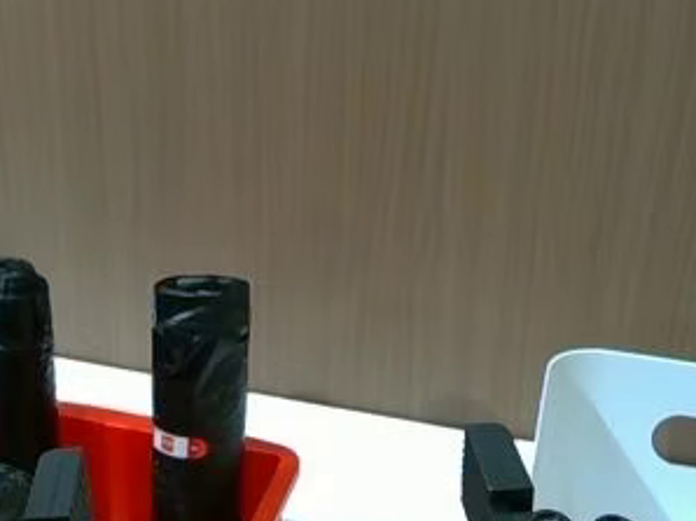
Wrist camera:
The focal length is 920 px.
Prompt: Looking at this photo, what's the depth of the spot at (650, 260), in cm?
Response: About 57 centimetres

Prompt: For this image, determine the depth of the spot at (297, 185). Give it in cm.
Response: About 60 centimetres

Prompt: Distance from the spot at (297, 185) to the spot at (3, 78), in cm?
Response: About 22 centimetres

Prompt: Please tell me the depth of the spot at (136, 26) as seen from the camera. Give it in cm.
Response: About 58 centimetres

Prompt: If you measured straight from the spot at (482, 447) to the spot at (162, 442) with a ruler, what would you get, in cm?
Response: About 31 centimetres

